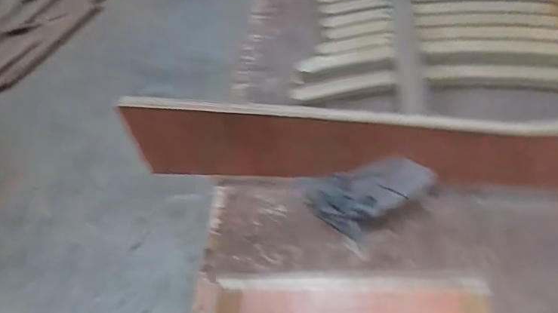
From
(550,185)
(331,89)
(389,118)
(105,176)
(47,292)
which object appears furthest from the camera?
(105,176)

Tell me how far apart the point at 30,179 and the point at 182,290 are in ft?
2.581

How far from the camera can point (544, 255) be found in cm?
61.2

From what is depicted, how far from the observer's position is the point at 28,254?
153.2 centimetres

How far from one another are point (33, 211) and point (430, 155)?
4.946 ft

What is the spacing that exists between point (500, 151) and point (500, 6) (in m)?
0.463

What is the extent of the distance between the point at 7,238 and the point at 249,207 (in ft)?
4.233

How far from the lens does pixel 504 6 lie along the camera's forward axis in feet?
2.936

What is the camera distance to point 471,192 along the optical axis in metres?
0.664

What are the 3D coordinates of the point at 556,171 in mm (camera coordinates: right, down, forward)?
(399, 22, 603)

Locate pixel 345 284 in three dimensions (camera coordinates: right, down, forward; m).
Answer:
(0.049, 0.094, 0.310)

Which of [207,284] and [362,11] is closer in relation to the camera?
[207,284]

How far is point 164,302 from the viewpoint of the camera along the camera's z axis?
1.351 meters

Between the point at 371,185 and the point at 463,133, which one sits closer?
the point at 463,133

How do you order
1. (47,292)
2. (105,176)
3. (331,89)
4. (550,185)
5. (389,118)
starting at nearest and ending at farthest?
(389,118) < (550,185) < (331,89) < (47,292) < (105,176)

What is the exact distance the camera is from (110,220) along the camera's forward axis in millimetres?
1548

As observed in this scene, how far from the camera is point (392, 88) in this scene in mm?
827

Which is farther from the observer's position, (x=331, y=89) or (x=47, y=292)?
(x=47, y=292)

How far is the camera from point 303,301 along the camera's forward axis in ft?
0.985

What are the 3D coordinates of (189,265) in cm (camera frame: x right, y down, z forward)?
(-27.9, 34.1, 134.2)

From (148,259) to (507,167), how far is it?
1.199 m

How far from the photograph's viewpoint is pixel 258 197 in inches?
28.11

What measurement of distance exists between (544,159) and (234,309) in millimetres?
509
